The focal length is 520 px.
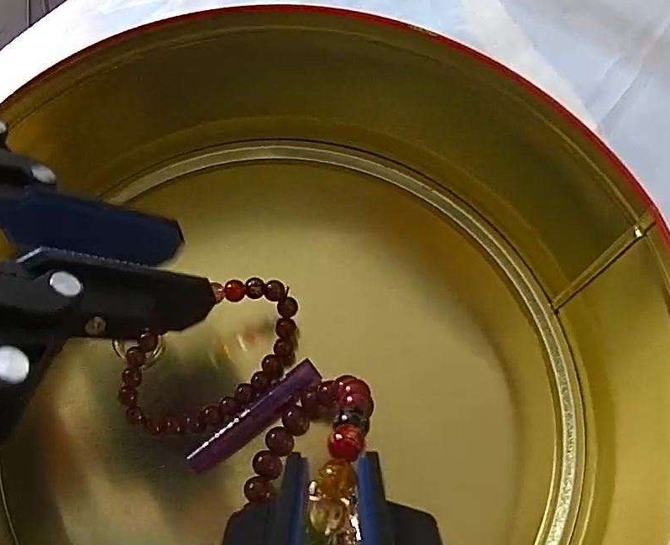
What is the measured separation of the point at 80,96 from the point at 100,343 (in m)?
0.10

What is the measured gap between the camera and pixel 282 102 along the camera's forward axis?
217 mm

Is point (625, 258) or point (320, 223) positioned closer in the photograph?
point (625, 258)

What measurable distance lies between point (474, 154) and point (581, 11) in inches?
8.70

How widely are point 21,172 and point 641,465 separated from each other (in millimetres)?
209

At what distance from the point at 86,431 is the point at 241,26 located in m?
0.17

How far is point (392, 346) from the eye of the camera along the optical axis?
7.94 inches

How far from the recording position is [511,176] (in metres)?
0.20

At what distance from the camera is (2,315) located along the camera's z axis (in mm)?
81

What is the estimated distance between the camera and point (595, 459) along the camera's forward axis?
0.17 m

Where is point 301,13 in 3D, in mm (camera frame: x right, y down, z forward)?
(-12, -94, 169)

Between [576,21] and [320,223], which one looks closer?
[320,223]

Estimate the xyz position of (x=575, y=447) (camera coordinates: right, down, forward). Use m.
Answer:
(0.097, 0.068, 0.182)

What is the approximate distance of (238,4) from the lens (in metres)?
0.30

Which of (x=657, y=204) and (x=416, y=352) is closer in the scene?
(x=416, y=352)

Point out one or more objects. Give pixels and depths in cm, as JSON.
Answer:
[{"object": "purple stick bead", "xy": [252, 413], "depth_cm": 18.1}]

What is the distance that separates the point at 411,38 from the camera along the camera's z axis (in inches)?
6.61

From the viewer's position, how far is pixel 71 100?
0.17 m
